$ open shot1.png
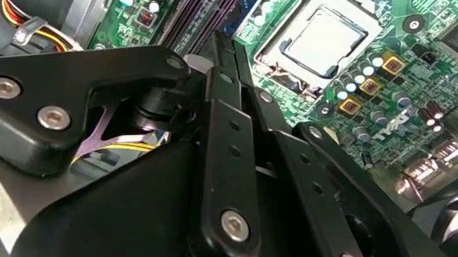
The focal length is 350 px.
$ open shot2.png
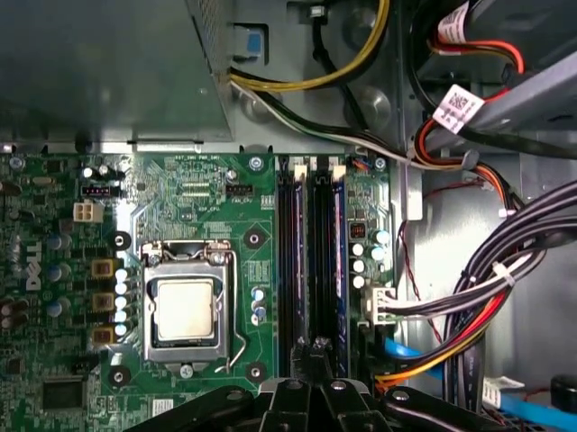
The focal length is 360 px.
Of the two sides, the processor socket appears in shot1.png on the right.
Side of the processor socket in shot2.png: left.
